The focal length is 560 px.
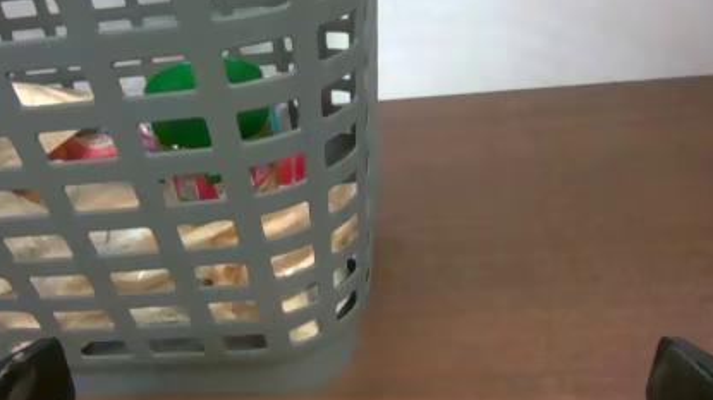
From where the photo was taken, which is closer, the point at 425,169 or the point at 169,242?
the point at 169,242

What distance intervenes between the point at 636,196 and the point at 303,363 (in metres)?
0.29

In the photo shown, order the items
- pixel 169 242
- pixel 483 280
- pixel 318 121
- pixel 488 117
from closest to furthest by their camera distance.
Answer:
pixel 318 121 → pixel 169 242 → pixel 483 280 → pixel 488 117

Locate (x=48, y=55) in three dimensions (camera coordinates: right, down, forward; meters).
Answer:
(-0.097, -0.046, 0.174)

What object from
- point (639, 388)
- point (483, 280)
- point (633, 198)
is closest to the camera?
point (639, 388)

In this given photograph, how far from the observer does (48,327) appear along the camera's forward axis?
0.27 meters

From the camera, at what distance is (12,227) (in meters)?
0.23

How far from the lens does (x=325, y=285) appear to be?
0.27 metres

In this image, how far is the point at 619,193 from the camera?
0.43m

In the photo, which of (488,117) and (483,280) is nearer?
(483,280)

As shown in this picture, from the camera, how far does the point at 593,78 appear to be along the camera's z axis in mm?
600

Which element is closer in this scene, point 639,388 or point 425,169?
point 639,388

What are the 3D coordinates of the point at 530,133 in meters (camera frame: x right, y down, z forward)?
(0.165, -0.064, 0.524)

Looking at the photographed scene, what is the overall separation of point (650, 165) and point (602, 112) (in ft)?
0.35

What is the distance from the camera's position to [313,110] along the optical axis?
0.20m

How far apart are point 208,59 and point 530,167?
35.7 cm

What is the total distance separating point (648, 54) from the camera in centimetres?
58.2

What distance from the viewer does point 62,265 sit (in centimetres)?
24.3

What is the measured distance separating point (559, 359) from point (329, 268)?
0.14 meters

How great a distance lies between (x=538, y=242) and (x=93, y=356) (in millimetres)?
285

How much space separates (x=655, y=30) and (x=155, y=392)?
569mm

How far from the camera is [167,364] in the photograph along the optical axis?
11.76 inches

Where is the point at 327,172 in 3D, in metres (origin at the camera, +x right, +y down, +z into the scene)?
(-0.011, -0.011, 0.222)
